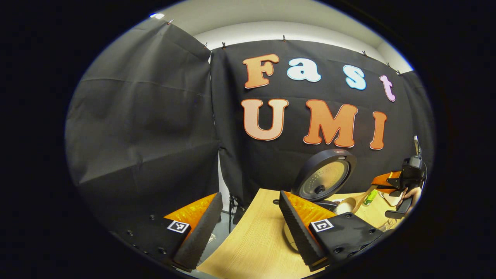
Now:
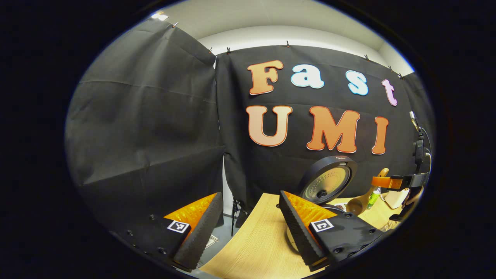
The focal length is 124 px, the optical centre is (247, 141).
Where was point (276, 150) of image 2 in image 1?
[272, 144]
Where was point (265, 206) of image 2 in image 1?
[262, 202]
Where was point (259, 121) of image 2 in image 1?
[254, 115]
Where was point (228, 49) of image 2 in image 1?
[224, 44]
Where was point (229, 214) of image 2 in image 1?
[226, 211]
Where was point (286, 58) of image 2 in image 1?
[282, 52]
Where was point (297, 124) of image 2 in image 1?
[294, 118]
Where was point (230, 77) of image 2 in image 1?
[225, 71]
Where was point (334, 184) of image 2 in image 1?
[333, 179]
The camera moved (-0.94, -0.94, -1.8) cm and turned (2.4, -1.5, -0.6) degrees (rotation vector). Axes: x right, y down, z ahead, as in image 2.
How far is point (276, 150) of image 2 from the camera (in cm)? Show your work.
In image 1: (272, 144)
Lens distortion: small
With the camera's turn undone = (272, 144) rotated by (-2.4, 1.5, 0.6) degrees = (275, 150)
Parallax in x = 275 - 276 = -1 px, too small to triangulate
Depth by eye ≈ 86.0 cm
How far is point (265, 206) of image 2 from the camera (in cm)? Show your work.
In image 1: (262, 202)
Lens distortion: too large to triangulate
Depth by eye ≈ 67.3 cm
